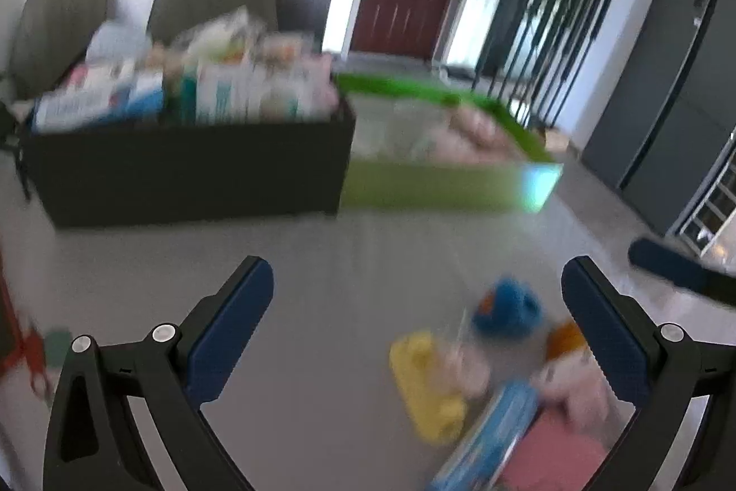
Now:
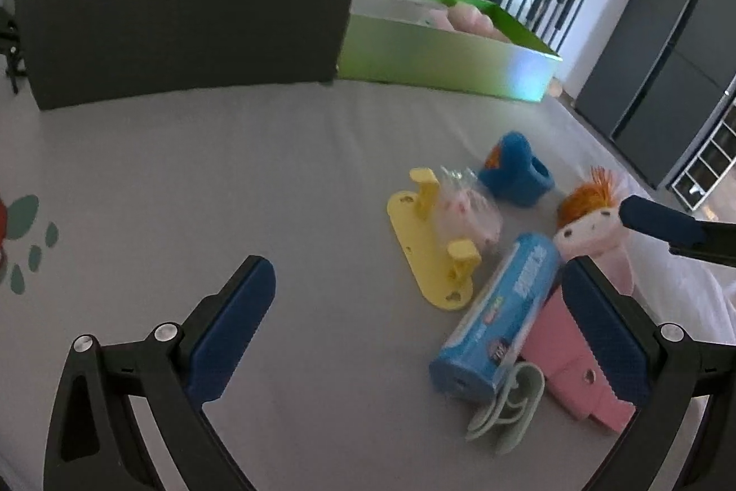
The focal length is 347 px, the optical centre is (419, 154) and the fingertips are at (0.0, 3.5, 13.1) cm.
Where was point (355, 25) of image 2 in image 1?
[355, 170]
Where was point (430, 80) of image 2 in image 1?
[433, 202]
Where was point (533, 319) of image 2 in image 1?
[512, 451]
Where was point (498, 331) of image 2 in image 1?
[478, 472]
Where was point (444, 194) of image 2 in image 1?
[438, 356]
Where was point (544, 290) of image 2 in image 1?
[523, 429]
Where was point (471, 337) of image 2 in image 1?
[456, 475]
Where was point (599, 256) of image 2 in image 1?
[576, 396]
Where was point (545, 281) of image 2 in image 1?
[523, 423]
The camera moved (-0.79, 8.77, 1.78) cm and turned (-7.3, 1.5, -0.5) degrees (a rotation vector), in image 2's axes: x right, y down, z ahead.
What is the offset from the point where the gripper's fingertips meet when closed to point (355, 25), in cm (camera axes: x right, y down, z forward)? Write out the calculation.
Same point in image 1: (355, 170)
Lens distortion: too large to triangulate
Depth by eye ~ 29.9 cm
Right of the camera ~ -5.9 cm
Down from the camera ~ -11.9 cm
From the fingertips = (right, down, depth) - fingertips = (-5.9, -11.9, 29.9) - (0.0, 3.5, 13.1) = (-5.9, -15.4, 16.8) cm
Would closing now pinch that exact spot? no
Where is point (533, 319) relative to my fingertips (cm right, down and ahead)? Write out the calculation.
Same point in image 1: (512, 451)
Lens distortion: too large to triangulate
Depth by eye ~ 16.3 cm
Right of the camera ~ 6.1 cm
Down from the camera ~ 8.8 cm
From the fingertips = (right, down, depth) - fingertips = (6.1, 8.8, 16.3) - (0.0, 3.5, 13.1) = (6.1, 5.3, 3.2) cm
Would closing now pinch that exact spot? no
